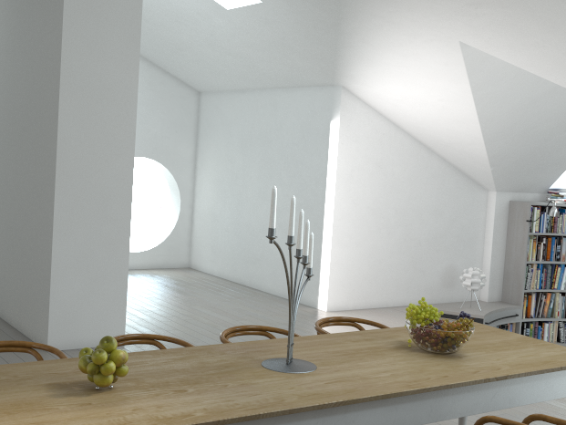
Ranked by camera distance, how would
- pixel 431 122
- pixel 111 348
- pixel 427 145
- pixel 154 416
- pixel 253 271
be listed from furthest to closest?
pixel 253 271, pixel 427 145, pixel 431 122, pixel 111 348, pixel 154 416

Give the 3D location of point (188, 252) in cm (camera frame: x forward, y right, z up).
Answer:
(1209, -142, -59)

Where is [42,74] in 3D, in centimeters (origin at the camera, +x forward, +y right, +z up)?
(706, -211, 121)

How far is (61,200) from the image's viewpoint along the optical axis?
22.3 ft

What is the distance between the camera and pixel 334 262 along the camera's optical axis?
940cm

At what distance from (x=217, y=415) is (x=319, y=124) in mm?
6759

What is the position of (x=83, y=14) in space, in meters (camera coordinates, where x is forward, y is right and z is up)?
(6.74, -1.67, 1.66)

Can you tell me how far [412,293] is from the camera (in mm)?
10158

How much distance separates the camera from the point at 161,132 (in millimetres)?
11657

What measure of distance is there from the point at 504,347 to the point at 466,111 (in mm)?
4349

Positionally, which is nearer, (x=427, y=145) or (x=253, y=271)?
(x=427, y=145)

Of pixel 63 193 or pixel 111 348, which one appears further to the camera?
pixel 63 193

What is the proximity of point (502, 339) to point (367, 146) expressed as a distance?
5.02 m

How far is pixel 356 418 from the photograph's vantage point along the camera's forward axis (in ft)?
11.4

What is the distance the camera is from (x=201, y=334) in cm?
786

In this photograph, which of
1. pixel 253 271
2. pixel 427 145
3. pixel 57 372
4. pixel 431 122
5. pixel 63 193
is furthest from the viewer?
pixel 253 271

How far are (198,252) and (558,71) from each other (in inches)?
256

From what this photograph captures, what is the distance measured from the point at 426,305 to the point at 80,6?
4.08 metres

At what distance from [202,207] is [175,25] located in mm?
3118

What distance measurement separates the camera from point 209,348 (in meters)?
4.07

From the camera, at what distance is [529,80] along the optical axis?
8.02 meters

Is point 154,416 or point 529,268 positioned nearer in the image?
point 154,416

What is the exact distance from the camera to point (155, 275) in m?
11.2
